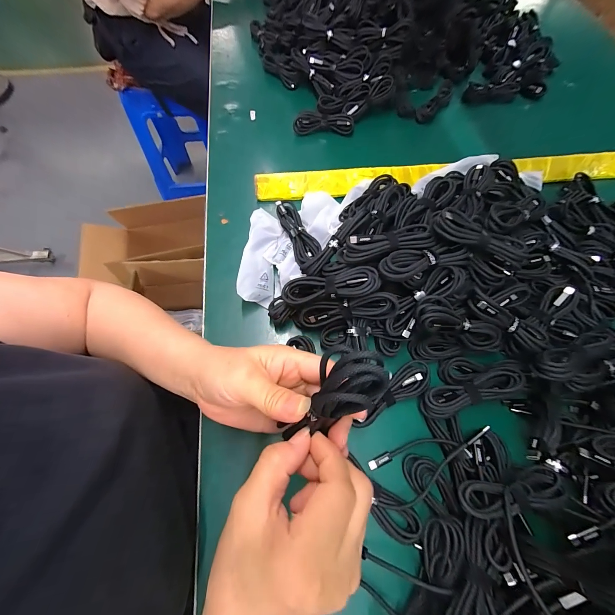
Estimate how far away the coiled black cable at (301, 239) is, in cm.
38.6
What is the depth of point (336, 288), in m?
0.300
